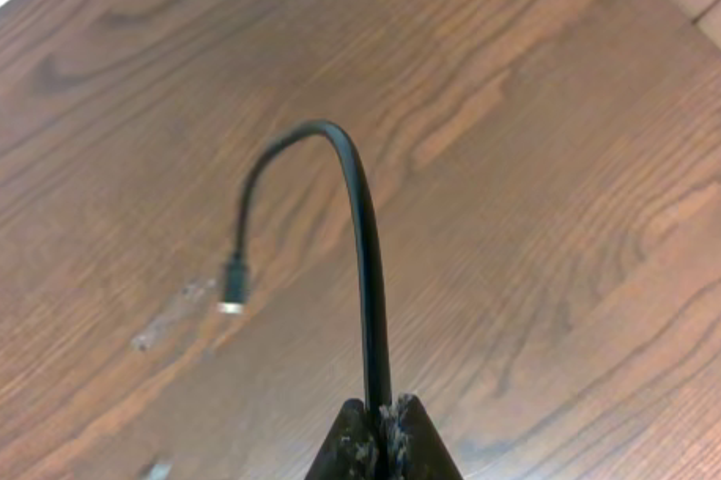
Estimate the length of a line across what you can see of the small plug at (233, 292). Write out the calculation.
Actual size: about 4.7 cm
Opposite edges: (231, 314), (238, 256)
Apparent size = sqrt((238 - 231)^2 + (314 - 256)^2) = 58 px
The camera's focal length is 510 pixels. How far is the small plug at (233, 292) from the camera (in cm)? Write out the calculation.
Distance = focal length * actual size / apparent size = 510 * 4.7 / 58 = 41.3 cm
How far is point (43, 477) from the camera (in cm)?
39.2
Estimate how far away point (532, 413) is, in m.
0.405
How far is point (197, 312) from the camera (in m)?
0.410
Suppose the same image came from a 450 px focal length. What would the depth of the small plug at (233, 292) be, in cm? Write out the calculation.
Distance = focal length * actual size / apparent size = 450 * 4.7 / 58 = 36.5 cm
